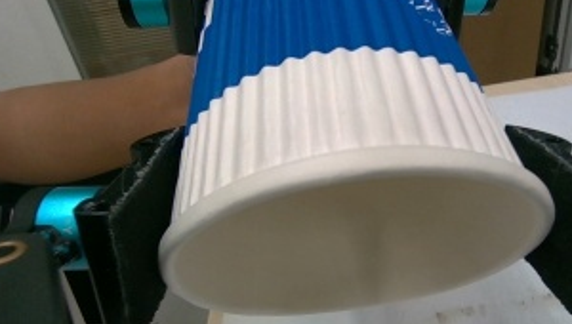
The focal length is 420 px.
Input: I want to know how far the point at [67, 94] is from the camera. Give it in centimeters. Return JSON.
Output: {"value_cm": 36}
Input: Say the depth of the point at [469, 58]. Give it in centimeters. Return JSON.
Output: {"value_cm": 177}
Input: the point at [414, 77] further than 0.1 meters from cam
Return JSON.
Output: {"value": false}
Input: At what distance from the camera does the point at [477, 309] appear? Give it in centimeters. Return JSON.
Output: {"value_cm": 24}
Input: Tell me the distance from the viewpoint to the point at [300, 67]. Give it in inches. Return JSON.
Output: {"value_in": 3}
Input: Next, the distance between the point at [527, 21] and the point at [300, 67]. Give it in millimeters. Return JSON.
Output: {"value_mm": 2049}
